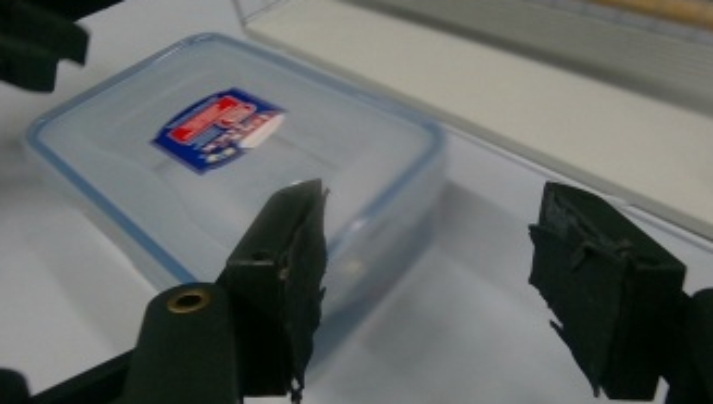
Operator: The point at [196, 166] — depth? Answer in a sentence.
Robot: The estimated depth of the point at [196, 166] from the camera is 20.5cm.
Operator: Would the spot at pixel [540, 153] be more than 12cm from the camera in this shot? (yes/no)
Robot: Yes.
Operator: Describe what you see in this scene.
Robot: A dark gripper with two worn, ragged-edged fingers is open above a pale surface. Beyond it is a clear plastic container with a bluish rim and a blue, red and white label. A long off-white strip or ledge runs along the upper right, and the picture is a little blurry.
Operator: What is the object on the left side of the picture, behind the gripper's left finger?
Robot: A clear plastic container
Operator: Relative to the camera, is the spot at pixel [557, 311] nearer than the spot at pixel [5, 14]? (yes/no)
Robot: Yes.
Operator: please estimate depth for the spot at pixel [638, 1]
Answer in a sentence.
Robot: From where the picture was taken, the spot at pixel [638, 1] is about 36.4cm away.
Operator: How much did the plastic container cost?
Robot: I can't tell the container's price from this photo.
